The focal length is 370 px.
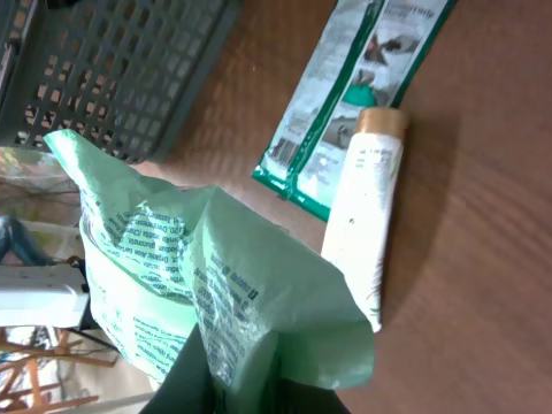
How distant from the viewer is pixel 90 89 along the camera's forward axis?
0.494 m

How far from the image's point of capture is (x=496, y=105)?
1.131ft

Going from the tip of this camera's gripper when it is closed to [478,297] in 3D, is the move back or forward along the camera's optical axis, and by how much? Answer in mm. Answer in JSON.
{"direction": "forward", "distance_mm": 232}

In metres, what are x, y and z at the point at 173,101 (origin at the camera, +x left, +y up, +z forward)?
(0.171, 0.174, 0.602)

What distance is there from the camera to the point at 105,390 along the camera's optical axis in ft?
6.897

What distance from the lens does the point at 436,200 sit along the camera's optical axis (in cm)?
36.2

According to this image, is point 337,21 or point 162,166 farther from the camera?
point 162,166

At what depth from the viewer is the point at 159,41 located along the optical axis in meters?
0.525

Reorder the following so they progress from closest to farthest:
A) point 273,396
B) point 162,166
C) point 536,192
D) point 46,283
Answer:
1. point 273,396
2. point 536,192
3. point 46,283
4. point 162,166

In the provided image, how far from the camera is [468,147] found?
35.2cm

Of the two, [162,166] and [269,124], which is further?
[162,166]

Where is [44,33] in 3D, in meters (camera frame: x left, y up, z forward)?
(0.272, 0.203, 0.410)

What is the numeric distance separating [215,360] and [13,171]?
2.768 meters

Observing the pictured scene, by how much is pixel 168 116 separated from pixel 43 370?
2.706m

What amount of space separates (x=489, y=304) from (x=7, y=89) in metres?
0.556

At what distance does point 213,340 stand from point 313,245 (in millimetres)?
369

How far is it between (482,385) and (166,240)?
32.1cm

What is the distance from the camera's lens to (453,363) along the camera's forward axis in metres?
0.329

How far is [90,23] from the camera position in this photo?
1.448 ft

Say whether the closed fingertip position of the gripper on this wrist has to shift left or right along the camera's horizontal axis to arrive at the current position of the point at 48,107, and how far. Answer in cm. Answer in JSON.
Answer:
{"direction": "left", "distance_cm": 29.5}

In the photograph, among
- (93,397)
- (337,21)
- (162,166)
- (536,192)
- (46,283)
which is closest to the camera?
(536,192)

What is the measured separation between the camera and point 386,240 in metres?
0.383

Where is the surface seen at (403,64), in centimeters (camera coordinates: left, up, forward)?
(-12.9, 14.6, 39.5)

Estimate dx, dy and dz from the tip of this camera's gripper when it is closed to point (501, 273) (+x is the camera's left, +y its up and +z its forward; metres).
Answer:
(-0.192, -0.019, 0.225)

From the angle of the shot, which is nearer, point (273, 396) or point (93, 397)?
point (273, 396)

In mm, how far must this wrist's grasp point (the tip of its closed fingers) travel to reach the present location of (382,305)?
309

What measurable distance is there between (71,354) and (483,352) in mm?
2395
